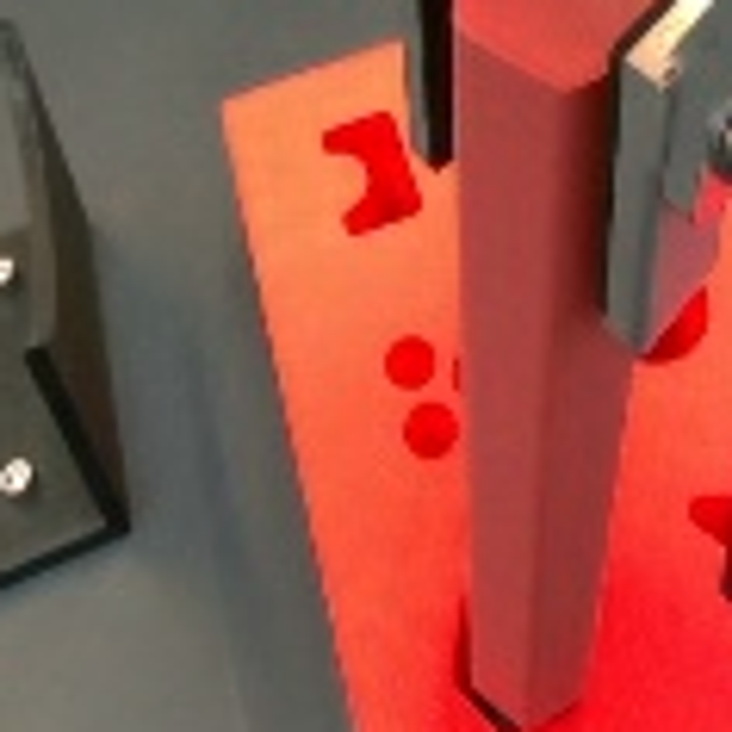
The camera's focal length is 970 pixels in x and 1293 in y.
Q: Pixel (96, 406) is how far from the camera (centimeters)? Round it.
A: 32
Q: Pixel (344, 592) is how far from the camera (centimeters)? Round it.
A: 26
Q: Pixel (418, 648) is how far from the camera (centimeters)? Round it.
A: 24
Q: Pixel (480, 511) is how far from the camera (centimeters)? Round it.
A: 19
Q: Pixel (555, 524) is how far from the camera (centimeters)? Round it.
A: 18
